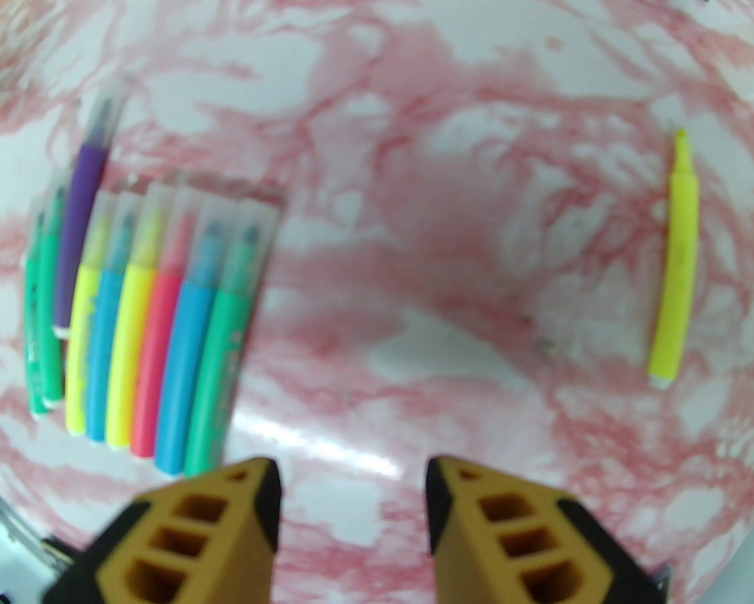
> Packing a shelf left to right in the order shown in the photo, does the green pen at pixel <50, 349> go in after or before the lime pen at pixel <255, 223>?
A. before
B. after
A
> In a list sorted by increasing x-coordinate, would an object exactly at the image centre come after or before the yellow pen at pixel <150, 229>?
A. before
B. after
B
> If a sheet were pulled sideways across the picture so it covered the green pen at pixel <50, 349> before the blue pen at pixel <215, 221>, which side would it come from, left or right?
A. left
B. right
A
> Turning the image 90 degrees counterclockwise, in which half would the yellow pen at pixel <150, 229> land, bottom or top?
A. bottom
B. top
A
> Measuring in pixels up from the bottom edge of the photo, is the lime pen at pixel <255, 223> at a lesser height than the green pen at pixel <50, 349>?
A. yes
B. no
B
